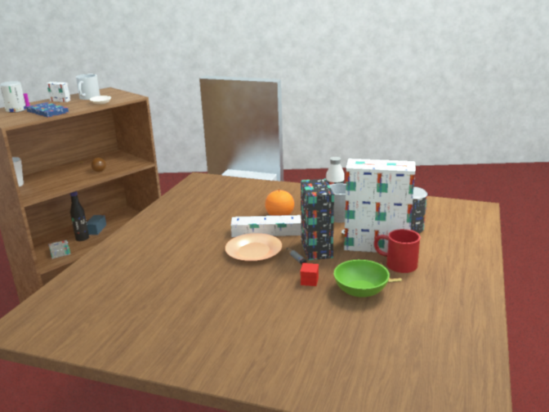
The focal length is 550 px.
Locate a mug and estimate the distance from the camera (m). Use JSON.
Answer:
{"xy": [400, 252], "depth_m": 1.250}

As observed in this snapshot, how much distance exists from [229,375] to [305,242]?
0.457m

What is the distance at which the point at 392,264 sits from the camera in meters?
1.275

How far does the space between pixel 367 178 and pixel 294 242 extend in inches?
10.53

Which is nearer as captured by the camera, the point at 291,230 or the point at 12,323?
the point at 12,323

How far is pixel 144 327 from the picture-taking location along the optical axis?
3.672ft

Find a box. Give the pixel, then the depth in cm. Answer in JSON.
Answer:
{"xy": [317, 219], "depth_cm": 129.4}

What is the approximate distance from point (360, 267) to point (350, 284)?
0.050 m

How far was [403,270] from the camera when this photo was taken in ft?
4.156

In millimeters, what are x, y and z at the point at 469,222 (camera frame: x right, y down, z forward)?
(535, 46, 1493)

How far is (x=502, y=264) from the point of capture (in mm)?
1289

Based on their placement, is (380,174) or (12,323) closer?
(12,323)

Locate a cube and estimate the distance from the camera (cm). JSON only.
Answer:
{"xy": [309, 275], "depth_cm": 122.4}

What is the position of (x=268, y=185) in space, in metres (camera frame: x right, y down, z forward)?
(-0.020, -0.067, 1.785)

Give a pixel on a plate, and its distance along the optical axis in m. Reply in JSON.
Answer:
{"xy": [253, 247], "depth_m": 1.400}

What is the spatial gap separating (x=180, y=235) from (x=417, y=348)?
0.716m

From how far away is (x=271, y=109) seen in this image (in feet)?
8.798

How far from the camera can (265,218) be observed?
1473 mm

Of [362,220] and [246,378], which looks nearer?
[246,378]

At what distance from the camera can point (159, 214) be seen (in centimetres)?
160.6

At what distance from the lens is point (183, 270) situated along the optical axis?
1.317 m
